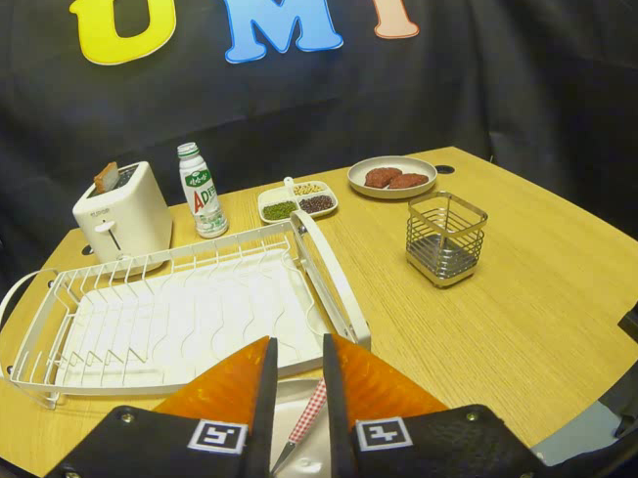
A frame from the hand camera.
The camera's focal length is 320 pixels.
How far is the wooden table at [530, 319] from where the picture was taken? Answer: It's roughly 31.3 cm from the lens.
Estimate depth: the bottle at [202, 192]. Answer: The depth is 53.1 cm.
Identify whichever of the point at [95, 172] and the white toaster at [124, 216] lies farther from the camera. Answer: The point at [95, 172] is the more distant one.
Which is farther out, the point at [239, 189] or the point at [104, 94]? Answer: It's the point at [239, 189].
